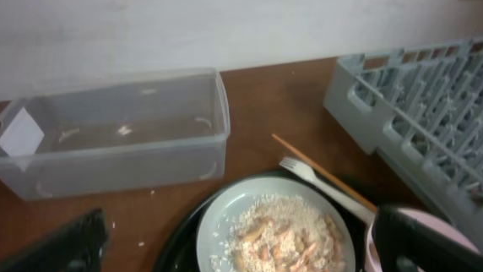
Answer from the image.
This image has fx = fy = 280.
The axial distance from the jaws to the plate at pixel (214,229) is 0.18 m.
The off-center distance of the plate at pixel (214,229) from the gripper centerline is 0.03 m left.
